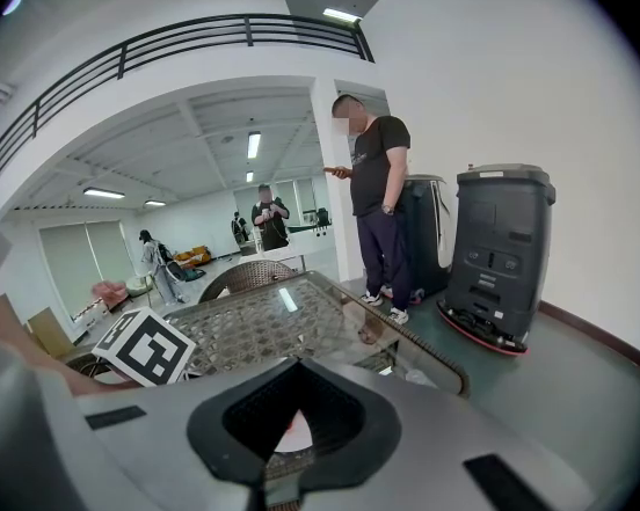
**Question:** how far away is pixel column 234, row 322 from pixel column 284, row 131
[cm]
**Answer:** It's about 361.4 centimeters.

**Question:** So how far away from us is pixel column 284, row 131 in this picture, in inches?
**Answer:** I'd estimate 116.1 inches.

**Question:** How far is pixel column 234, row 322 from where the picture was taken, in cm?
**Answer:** I'd say 42.9 centimeters.

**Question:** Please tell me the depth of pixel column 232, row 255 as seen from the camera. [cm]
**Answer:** 465.7 centimeters, roughly.

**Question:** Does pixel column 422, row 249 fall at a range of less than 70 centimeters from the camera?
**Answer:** No.

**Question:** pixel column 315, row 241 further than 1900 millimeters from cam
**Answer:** Yes.

